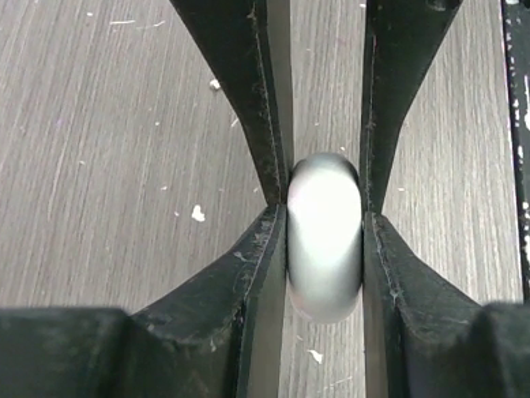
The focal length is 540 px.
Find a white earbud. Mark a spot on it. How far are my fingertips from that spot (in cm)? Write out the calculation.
Where the fingertips would meet: at (320, 220), depth ≈ 14.9 cm
White earbud: at (323, 236), depth ≈ 13.5 cm
Forward = object depth - fingertip depth = 13.5 - 14.9 = -1.4 cm
Right of the fingertips ≈ 0.1 cm
Down from the fingertips ≈ 0.2 cm
Total distance = sqrt(forward^2 + right^2 + down^2) = sqrt((-1.4)^2 + 0.1^2 + 0.2^2) = 1.4 cm
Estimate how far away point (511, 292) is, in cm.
30.2
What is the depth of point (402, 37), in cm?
10.8
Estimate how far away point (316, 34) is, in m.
0.368
